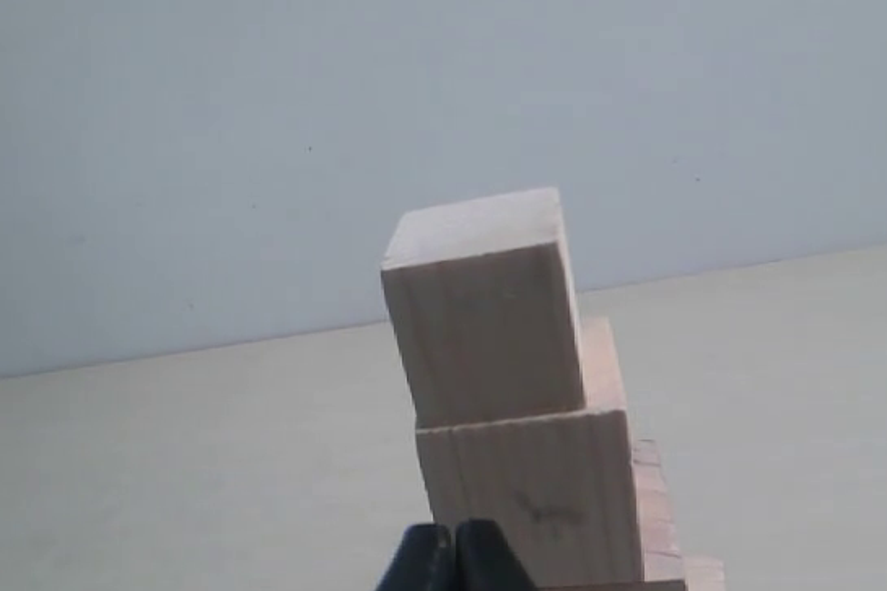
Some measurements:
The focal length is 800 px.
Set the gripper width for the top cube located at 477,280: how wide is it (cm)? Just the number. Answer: 3.8
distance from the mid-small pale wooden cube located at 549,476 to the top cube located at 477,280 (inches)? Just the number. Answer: 2.0
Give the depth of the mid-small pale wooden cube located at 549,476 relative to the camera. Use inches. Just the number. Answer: 7.2
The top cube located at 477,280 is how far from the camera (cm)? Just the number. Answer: 16.4
